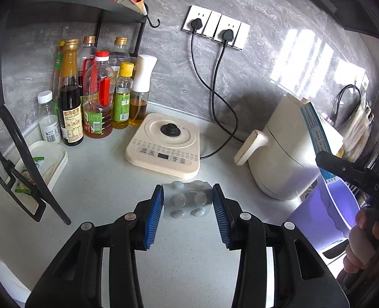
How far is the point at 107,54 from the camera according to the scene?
0.242 meters

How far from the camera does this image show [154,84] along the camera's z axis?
0.432 m

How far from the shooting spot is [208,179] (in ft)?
1.200

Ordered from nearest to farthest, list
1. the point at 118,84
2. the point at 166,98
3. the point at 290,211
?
the point at 118,84
the point at 290,211
the point at 166,98

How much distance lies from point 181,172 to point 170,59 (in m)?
0.323

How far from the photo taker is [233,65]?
38.0 centimetres

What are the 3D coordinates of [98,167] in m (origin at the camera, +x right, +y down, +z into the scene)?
(-0.198, 0.030, 0.285)

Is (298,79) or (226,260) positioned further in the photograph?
(298,79)

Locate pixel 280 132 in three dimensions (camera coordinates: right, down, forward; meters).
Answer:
(0.228, -0.052, 0.329)

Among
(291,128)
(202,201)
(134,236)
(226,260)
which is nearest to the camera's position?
(134,236)

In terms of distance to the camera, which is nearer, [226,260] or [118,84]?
[226,260]

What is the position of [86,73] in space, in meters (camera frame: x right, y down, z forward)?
(-0.231, -0.179, 0.246)

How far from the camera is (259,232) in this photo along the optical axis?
6.1 cm

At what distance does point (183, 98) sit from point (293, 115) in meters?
0.326

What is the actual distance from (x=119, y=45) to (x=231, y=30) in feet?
0.989

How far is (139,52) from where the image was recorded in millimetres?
363

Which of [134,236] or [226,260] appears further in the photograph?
[226,260]

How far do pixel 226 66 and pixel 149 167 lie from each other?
1.156ft

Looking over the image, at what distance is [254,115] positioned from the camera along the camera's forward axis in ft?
1.564

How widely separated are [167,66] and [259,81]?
0.937 feet

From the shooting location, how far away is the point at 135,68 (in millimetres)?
336

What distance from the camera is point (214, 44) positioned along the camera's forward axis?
1.124ft

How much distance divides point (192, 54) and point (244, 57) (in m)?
0.154
